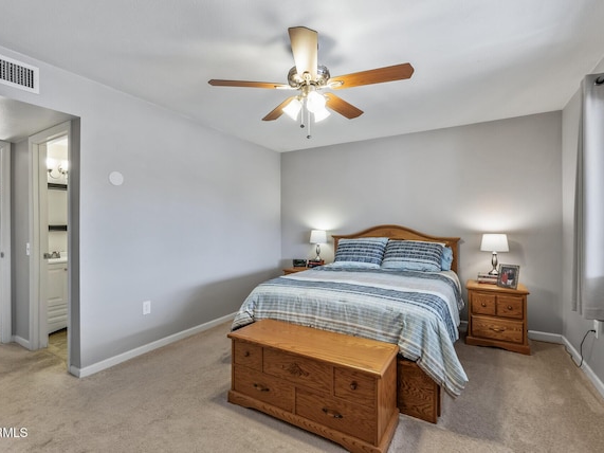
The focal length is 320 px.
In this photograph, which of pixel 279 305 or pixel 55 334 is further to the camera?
pixel 55 334

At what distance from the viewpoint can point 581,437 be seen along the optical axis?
1.88m

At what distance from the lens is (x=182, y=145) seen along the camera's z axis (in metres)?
3.38

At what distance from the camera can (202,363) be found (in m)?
2.78

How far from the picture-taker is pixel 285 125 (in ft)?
12.1

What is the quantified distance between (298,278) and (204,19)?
213cm

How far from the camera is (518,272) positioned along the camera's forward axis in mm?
3438

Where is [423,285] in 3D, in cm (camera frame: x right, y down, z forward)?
(103, 50, 274)

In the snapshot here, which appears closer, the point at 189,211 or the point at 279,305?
the point at 279,305

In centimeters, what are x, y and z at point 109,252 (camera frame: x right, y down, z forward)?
(-167, 22, 270)

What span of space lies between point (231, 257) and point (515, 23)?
136 inches

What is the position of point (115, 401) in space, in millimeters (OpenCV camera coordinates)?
(-1298, 1219, 2171)

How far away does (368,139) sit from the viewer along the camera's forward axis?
4.36 meters

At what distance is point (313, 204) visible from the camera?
480 centimetres

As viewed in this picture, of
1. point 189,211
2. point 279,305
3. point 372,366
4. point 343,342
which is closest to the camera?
point 372,366

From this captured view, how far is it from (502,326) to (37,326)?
4533mm

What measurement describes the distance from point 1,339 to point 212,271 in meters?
2.21

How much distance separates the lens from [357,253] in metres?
3.90

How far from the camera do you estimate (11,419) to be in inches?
76.6

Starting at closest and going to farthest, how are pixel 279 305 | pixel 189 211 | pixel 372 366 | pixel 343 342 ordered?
pixel 372 366 → pixel 343 342 → pixel 279 305 → pixel 189 211

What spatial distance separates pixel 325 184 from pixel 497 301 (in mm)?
2576

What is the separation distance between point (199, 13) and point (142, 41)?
0.52 meters

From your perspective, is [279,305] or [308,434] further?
[279,305]
